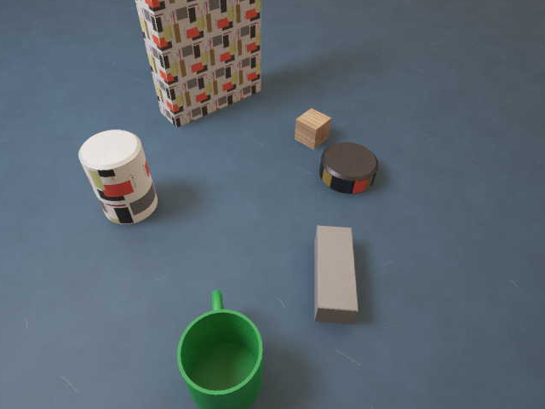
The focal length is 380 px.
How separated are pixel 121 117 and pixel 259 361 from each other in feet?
1.734

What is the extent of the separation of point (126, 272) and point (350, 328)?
0.912 ft

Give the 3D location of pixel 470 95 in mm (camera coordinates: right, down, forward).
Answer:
(387, -213, 757)

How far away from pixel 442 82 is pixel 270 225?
0.516 meters

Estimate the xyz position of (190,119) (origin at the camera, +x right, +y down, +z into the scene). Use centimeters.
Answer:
(-14.6, -15.0, 67.8)

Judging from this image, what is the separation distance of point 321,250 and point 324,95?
395mm

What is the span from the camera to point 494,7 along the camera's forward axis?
105.0 centimetres

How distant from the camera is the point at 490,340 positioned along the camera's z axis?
43.0cm

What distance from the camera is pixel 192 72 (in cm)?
62.1

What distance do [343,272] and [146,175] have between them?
0.905 feet

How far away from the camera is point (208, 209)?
547 mm

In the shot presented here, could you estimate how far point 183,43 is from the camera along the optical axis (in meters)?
0.580

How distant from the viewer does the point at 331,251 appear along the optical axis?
0.462m

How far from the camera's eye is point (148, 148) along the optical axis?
63.1 centimetres

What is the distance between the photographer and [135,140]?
1.557ft

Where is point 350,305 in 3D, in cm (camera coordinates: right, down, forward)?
(8.4, 10.9, 41.6)

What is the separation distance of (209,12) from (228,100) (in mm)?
166

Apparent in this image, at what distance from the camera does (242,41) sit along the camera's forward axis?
2.135 feet
